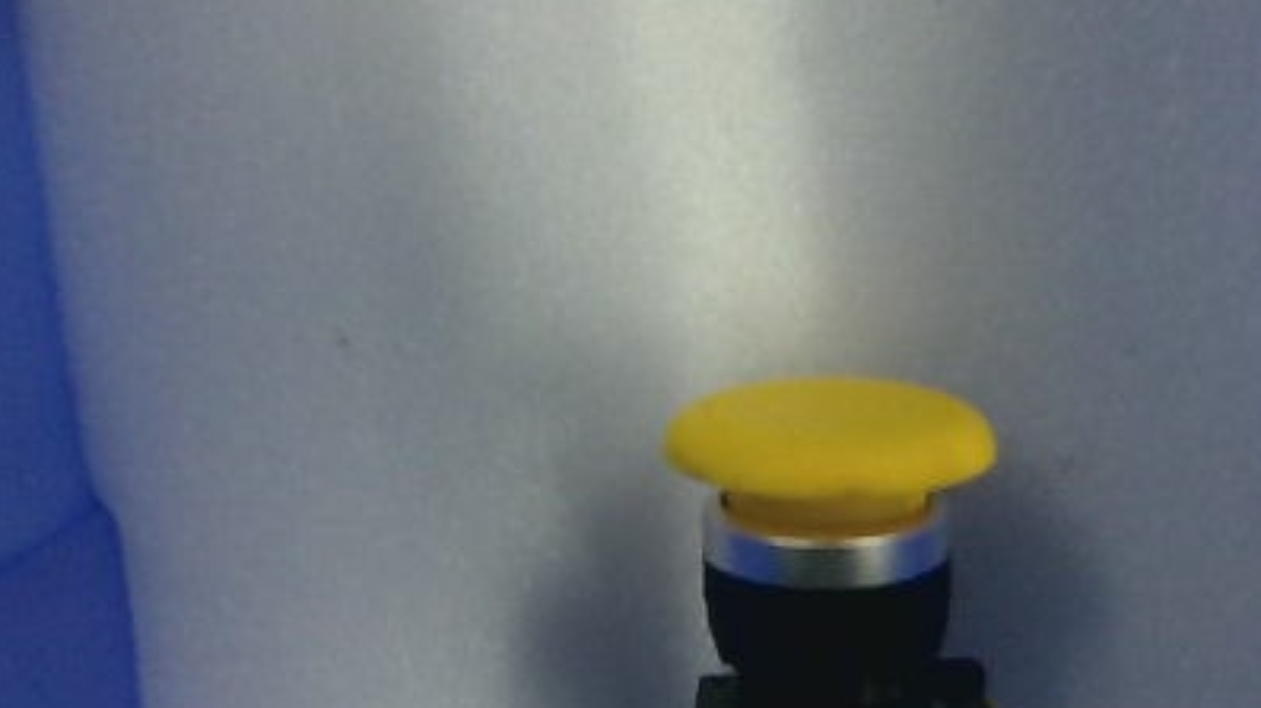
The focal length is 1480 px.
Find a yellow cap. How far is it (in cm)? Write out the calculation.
Location: (811, 452)
Edges: (668, 455), (995, 455)
Size in the image = 995 - 668 = 327 px
Actual size ≈ 4.0 cm
Depth = focal length · actual size / size in the image = 1480 · 4.0 / 327 = 18.1 cm
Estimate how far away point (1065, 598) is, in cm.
19.8
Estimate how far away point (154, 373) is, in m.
0.189
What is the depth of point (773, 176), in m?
0.192
